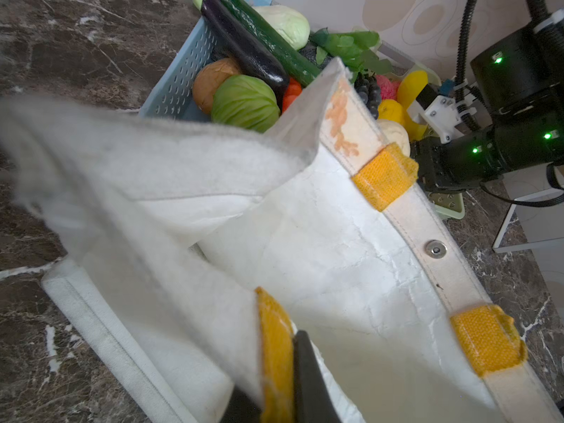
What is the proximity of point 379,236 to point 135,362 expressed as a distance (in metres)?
0.241

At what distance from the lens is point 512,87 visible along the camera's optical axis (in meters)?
0.237

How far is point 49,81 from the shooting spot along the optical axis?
277mm

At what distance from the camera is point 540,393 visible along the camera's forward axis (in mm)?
165

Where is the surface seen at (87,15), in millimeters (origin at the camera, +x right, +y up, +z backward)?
(-270, 254, -321)

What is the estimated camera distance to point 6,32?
27.5 centimetres

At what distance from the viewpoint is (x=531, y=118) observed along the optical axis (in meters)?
0.242

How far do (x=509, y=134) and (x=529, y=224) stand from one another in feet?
1.659

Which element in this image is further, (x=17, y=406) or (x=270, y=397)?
(x=17, y=406)

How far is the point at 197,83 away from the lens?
0.315m

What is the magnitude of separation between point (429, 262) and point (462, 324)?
0.049 metres

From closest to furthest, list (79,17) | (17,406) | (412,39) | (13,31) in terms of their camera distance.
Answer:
1. (17,406)
2. (13,31)
3. (79,17)
4. (412,39)

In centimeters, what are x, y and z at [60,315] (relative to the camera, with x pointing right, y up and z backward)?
(-21.2, -9.3, -22.1)

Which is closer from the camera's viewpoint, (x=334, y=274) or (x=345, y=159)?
(x=345, y=159)

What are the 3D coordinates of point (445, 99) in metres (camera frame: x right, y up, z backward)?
(0.221, 0.142, -0.325)

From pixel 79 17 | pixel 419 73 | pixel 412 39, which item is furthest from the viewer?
pixel 412 39

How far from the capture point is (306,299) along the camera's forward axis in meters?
0.246

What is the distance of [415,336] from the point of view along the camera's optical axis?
0.714ft

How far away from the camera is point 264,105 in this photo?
0.884 feet

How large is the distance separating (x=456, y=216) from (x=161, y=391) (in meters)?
0.430

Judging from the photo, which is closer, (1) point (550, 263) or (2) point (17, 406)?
(2) point (17, 406)

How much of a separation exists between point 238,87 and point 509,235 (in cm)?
67.1

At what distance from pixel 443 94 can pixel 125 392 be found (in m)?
0.501
